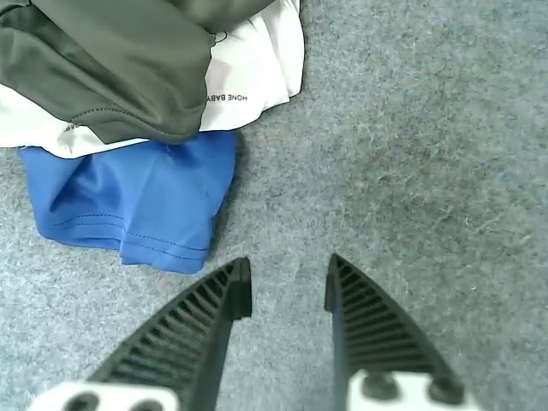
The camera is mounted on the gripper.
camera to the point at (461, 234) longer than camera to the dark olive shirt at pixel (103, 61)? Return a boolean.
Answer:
True
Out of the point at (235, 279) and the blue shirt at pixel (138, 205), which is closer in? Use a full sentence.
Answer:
Looking at the point at (235, 279) and the blue shirt at pixel (138, 205), the camera sits closer to the point at (235, 279).
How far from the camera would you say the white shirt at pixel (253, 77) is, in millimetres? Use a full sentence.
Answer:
In this image, the depth of the white shirt at pixel (253, 77) is roughly 248 mm.
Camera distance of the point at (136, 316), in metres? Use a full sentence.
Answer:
Looking through the camera, the point at (136, 316) is about 0.267 m away.
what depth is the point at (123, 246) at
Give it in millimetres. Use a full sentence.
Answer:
The z-distance from the camera to the point at (123, 246) is 237 mm.
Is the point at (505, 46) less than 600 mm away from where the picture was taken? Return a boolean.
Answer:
True
